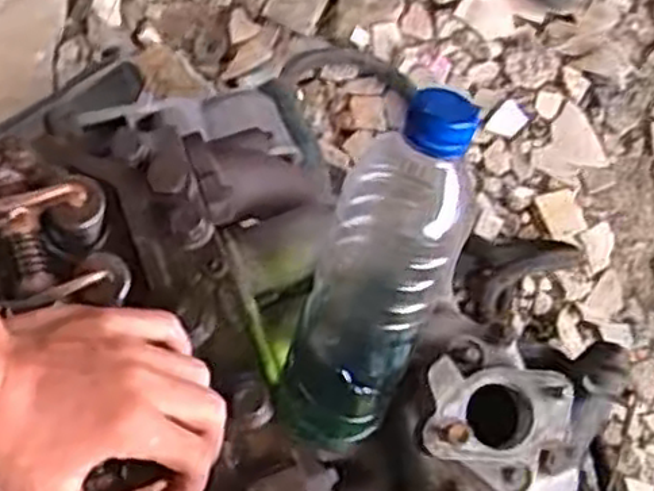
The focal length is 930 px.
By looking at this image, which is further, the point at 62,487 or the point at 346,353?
the point at 346,353

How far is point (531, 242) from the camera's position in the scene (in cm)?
116.6

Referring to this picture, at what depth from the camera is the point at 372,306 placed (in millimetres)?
462

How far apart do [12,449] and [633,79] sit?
1.055 metres

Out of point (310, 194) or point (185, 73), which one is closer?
point (310, 194)

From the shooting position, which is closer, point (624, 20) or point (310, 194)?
point (310, 194)

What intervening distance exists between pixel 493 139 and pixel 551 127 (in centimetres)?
8.7

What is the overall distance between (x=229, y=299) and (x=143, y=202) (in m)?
0.076

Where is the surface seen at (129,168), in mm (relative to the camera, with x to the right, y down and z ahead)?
(-117, -45, 547)

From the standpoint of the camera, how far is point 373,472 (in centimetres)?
57.2

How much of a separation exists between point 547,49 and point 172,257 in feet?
2.829

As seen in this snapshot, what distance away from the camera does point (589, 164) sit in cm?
122.5

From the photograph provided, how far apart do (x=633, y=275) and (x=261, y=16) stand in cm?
59.6

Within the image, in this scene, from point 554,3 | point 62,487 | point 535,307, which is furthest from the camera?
point 554,3

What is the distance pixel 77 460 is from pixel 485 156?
2.906 ft

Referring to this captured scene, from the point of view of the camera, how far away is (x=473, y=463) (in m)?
0.504

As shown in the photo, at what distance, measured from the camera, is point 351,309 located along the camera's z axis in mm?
467

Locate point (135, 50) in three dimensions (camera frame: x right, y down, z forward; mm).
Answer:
(-256, -260, 1240)

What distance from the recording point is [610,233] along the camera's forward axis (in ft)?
3.918

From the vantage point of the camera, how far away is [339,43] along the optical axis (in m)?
1.245

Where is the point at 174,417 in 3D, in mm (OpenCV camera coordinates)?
(-73, 83, 447)

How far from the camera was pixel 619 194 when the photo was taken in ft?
3.977

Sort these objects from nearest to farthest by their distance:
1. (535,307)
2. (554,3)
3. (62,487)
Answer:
(62,487) < (535,307) < (554,3)
